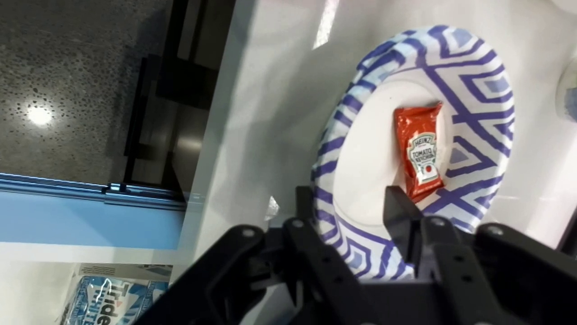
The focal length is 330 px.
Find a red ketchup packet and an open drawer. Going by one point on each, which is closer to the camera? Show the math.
Red ketchup packet: at (419, 154), depth ≈ 21.2 cm
Open drawer: at (90, 218), depth ≈ 25.7 cm
Depths: 21.2 < 25.7
Answer: red ketchup packet
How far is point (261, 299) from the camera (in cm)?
12.1
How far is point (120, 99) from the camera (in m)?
0.900
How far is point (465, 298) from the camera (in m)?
0.079
